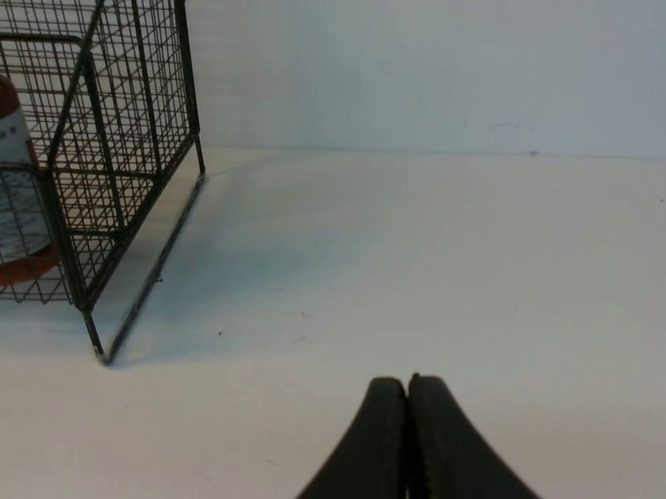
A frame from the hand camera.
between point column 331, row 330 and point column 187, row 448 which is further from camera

point column 331, row 330

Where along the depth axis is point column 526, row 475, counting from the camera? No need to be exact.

11 inches

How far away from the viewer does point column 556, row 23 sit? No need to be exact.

20 inches

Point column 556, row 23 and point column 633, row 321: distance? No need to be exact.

10 inches

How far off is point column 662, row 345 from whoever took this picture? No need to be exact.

14 inches

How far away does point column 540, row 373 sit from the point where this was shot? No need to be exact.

14 inches

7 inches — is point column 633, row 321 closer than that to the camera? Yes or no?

no

